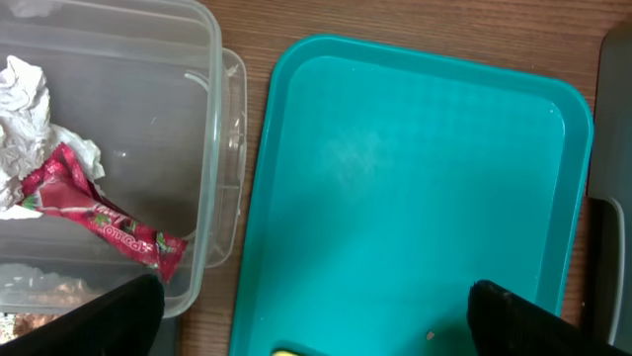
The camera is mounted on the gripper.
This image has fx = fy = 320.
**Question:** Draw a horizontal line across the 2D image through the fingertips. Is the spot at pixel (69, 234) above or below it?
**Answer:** above

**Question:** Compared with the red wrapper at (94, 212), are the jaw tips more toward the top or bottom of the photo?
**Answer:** bottom

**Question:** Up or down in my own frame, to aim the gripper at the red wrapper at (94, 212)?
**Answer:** down

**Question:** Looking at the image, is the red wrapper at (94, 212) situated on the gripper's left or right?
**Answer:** left

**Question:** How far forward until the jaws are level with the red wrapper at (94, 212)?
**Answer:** 0.113 metres

